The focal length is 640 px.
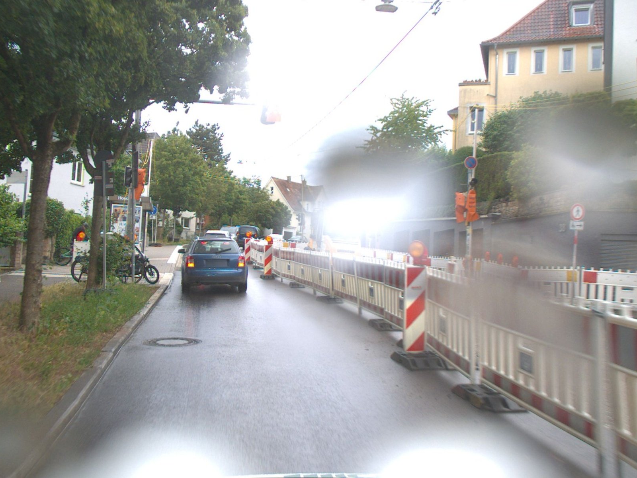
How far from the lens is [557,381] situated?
4.91 m

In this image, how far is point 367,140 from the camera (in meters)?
61.8

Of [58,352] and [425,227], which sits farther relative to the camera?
[425,227]

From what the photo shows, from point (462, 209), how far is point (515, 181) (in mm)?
1940

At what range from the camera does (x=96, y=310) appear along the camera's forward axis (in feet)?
34.7

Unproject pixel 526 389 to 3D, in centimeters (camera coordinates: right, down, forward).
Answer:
(177, 122, 555)

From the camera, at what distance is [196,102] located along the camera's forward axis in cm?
1746

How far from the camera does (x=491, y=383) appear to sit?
6.43 m

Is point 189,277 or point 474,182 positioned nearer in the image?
point 189,277

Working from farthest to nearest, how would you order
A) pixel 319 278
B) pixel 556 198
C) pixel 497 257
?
pixel 497 257
pixel 556 198
pixel 319 278

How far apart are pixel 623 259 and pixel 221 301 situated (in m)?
11.3

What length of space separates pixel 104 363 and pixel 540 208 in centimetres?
1694

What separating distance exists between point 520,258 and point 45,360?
49.8ft

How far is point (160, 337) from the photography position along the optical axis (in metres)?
9.56

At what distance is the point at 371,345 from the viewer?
9.14m

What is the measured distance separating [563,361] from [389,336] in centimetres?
511

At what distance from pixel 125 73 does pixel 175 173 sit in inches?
1645

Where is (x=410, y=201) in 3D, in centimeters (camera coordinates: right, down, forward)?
(472, -183, 3308)

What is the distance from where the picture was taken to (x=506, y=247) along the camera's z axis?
882 inches

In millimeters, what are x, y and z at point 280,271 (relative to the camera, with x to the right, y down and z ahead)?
(-1325, 1043, 22007)

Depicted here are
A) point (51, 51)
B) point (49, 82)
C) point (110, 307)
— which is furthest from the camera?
point (110, 307)

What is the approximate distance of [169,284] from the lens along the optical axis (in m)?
18.6

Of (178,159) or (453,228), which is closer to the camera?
(453,228)
